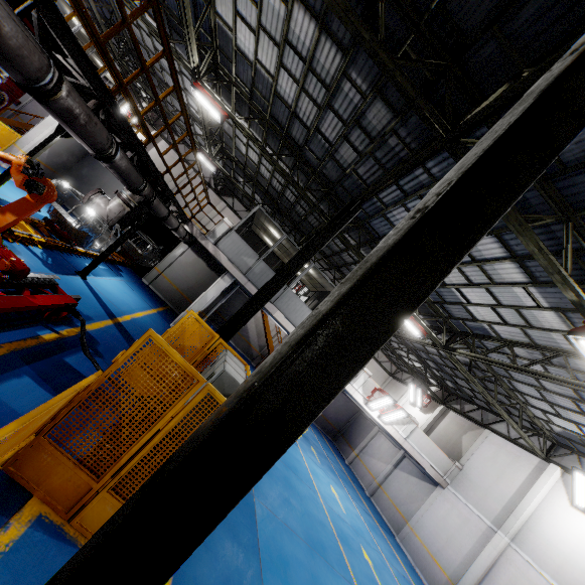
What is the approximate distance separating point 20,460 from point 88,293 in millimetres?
7508

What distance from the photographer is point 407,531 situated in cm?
1768

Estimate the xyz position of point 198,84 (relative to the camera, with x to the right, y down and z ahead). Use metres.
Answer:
(-3.63, -8.10, 12.45)

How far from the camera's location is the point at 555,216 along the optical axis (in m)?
6.42

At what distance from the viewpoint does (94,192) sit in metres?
7.90

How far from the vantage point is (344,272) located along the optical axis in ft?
68.3

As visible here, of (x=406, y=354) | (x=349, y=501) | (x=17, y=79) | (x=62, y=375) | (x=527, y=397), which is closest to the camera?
(x=17, y=79)

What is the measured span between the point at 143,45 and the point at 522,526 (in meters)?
29.8

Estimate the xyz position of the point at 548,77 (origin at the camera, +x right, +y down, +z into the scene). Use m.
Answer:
(2.10, -1.77, 2.63)

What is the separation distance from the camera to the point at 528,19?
4.75 metres

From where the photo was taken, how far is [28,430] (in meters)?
3.11

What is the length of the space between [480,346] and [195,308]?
13125 mm

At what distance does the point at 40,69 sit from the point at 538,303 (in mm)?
11631

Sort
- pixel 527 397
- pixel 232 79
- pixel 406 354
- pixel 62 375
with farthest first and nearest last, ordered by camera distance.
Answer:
1. pixel 406 354
2. pixel 527 397
3. pixel 232 79
4. pixel 62 375

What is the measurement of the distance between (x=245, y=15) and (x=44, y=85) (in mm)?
8037

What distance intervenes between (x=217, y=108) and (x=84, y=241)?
7.15 meters

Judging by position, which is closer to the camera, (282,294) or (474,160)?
(474,160)

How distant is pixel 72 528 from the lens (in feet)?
12.6

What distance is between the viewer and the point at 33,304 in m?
5.78

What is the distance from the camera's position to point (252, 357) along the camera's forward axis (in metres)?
28.1

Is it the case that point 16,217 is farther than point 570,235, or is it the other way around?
point 570,235

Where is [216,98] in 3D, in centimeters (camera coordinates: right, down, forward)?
(-296, -763, 1258)

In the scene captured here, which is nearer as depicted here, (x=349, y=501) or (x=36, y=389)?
(x=36, y=389)
